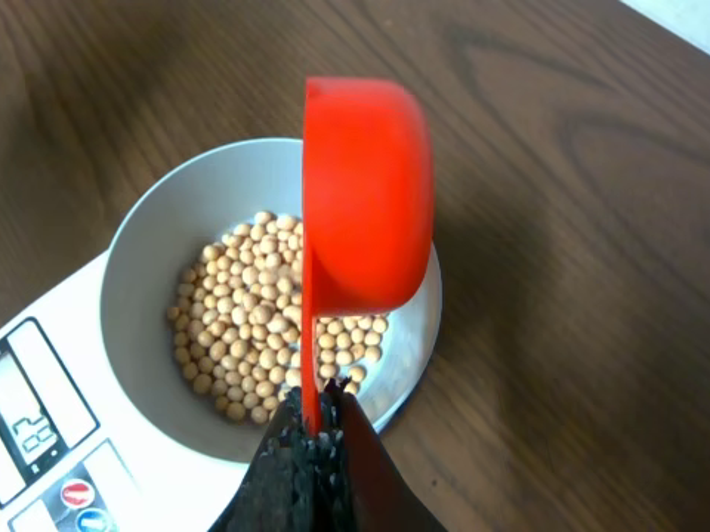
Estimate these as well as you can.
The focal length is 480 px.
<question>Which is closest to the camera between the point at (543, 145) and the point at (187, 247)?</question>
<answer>The point at (187, 247).</answer>
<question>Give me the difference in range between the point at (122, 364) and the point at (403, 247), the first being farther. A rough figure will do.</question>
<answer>0.05 meters.</answer>
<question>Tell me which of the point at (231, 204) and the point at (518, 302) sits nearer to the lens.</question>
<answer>The point at (231, 204).</answer>
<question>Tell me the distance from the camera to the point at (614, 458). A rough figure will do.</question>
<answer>0.23 meters.</answer>
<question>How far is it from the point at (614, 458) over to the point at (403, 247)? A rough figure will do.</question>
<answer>0.19 meters.</answer>
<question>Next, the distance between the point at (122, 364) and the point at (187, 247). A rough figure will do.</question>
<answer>0.06 meters.</answer>
